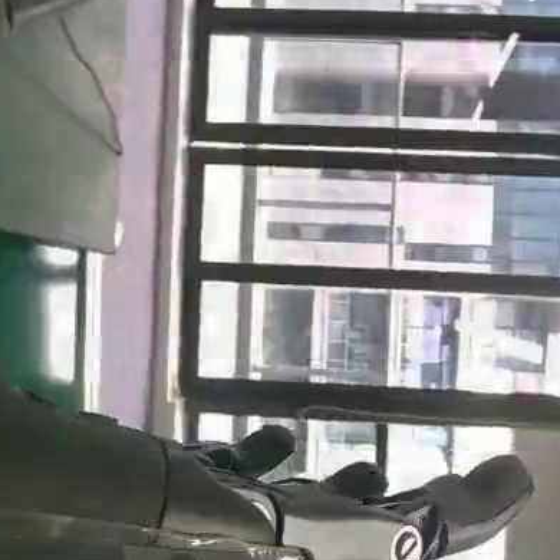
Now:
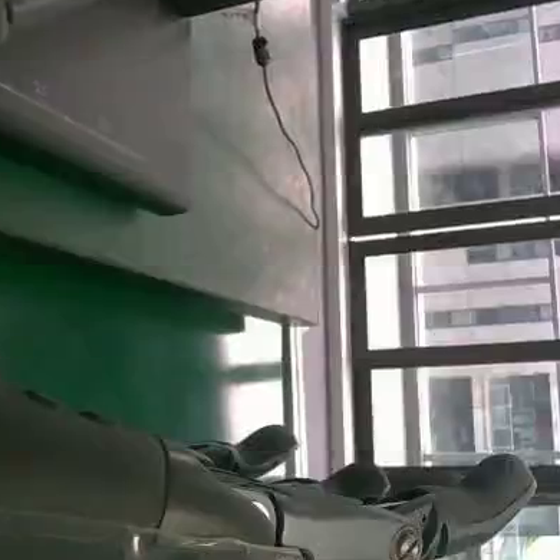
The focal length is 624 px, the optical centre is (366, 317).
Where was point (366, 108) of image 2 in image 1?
[222, 4]
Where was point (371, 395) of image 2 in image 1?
[200, 305]
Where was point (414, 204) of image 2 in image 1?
[266, 111]
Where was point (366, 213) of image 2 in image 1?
[211, 118]
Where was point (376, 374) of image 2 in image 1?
[208, 284]
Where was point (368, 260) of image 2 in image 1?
[208, 168]
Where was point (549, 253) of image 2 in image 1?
[395, 181]
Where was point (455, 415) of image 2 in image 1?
[290, 327]
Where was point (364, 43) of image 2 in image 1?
out of view
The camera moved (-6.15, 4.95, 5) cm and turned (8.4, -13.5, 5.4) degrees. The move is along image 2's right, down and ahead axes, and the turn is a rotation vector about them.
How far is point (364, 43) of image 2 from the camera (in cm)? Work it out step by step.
In image 1: out of view, so can't triangulate
Estimated depth ≈ 312.1 cm
